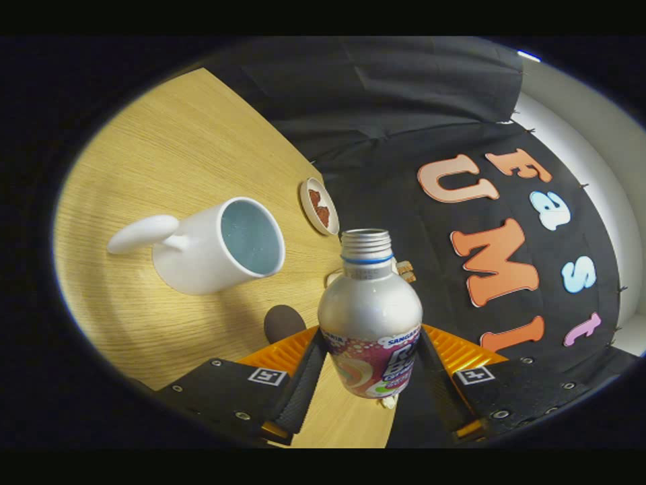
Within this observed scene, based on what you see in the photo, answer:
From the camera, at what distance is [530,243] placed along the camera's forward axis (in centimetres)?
54.9

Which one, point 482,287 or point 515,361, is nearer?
point 515,361

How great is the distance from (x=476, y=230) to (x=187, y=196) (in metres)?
0.836

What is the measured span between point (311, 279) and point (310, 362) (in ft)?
1.211

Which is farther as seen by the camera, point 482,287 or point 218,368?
point 482,287

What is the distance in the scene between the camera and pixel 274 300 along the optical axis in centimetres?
32.4

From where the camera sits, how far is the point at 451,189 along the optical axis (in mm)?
720

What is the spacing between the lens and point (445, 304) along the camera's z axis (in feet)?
2.188

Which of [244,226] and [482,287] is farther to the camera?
[482,287]

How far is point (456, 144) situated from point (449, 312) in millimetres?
787

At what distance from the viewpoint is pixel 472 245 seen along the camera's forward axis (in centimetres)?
65.9

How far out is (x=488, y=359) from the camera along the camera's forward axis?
7.0cm

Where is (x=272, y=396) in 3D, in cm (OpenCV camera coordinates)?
(-2.2, 6.3, 6.0)

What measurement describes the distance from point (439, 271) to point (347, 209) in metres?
0.452

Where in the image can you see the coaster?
[319,207]

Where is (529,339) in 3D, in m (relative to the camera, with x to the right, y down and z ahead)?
(0.758, 0.429, 0.471)

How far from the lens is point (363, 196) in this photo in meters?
0.863

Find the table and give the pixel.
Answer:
(151, 155)

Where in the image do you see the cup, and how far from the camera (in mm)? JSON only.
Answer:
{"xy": [215, 246], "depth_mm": 124}

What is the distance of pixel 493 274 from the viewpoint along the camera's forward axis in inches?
23.83
